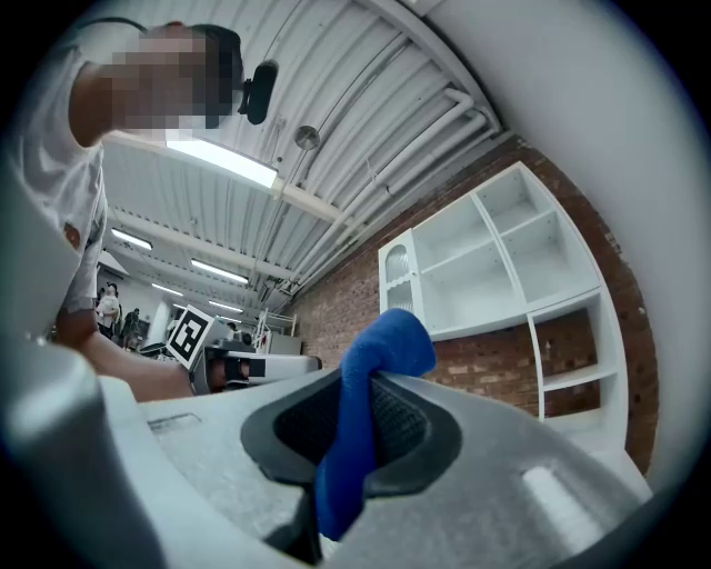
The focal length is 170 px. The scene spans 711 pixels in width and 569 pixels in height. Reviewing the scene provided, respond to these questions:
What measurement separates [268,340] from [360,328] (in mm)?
1690

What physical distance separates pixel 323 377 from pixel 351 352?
0.02 metres

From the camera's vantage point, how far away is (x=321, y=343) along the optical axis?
2271 millimetres

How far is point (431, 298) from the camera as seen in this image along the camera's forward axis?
2.793 feet

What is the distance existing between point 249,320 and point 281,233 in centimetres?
403.6

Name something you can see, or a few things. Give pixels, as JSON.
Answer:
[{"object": "cloth", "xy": [353, 445]}]

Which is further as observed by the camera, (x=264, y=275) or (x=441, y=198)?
(x=264, y=275)

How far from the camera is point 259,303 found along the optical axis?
4.75 m

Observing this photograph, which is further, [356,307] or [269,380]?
[356,307]

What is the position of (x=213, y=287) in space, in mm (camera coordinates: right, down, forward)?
(-4070, 163, 3978)

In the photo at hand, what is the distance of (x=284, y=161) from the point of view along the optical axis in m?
1.56

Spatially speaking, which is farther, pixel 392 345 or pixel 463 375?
pixel 463 375

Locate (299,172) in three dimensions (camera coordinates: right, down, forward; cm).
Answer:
(-65.6, -126.7, 170.3)

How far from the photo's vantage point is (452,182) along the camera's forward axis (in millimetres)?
1238

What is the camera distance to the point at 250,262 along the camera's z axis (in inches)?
123.81

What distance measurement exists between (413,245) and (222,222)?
310.3cm

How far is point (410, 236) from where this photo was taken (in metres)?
1.00

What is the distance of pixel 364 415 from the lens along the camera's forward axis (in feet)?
0.29
